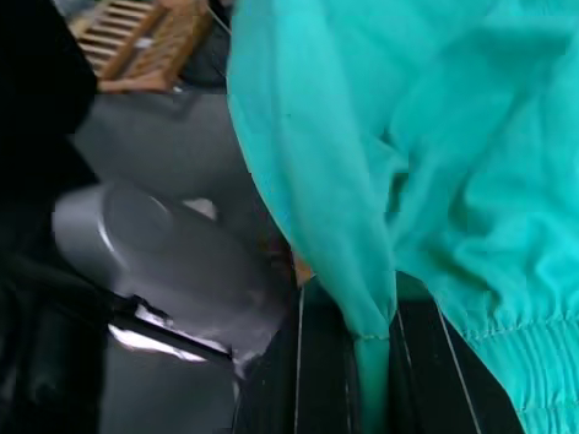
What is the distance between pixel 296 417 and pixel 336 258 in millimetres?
24

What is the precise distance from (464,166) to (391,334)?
0.225ft

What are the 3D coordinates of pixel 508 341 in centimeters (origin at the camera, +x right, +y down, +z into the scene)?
(4.8, 2.8, 10.2)

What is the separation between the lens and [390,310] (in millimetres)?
70

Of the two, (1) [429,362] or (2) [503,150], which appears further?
(2) [503,150]

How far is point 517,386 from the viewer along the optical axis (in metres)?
0.096

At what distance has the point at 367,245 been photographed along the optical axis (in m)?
0.072

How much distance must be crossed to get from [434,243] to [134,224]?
273 mm

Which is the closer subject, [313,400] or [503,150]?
[313,400]

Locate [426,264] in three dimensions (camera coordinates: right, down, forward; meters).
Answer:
(0.034, 0.012, 0.115)

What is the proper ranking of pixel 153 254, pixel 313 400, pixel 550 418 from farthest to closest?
pixel 153 254 > pixel 550 418 > pixel 313 400

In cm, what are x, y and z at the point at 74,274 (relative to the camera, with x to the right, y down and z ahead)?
(-16.5, 4.4, 38.0)

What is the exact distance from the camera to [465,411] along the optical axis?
5.9cm

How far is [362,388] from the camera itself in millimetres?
67

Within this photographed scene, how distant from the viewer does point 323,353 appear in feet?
0.215

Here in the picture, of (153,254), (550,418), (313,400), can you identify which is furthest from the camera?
(153,254)

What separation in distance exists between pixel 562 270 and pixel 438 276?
2.8 cm

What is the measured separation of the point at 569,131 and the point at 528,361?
5.4 centimetres

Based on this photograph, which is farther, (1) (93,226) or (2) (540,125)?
(1) (93,226)

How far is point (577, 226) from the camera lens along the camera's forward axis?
106mm

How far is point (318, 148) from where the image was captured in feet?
0.239

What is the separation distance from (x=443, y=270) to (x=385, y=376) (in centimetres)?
5.2

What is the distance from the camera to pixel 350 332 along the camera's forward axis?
70mm
